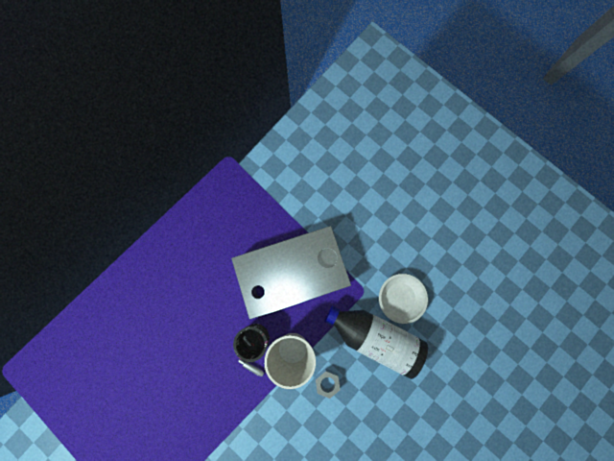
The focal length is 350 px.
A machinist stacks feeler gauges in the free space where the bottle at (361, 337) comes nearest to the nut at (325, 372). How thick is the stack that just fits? 5.4 centimetres
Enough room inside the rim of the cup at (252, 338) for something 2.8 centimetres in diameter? Yep
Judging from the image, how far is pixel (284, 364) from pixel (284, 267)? 16.6 centimetres
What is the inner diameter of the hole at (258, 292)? 2.2 centimetres
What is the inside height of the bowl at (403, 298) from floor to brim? 1.7 centimetres
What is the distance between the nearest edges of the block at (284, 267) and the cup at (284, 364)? 4.2 centimetres
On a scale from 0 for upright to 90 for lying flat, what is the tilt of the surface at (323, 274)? 90 deg
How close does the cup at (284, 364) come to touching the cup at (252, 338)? 0.7 centimetres
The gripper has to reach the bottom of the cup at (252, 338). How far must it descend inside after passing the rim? 5.4 centimetres
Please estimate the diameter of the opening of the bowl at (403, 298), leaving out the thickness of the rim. 7.6 centimetres
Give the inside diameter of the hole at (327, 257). 3.3 centimetres
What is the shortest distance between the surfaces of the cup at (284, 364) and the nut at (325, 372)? 3.2 centimetres
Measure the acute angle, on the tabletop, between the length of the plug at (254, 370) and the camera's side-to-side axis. 30 deg
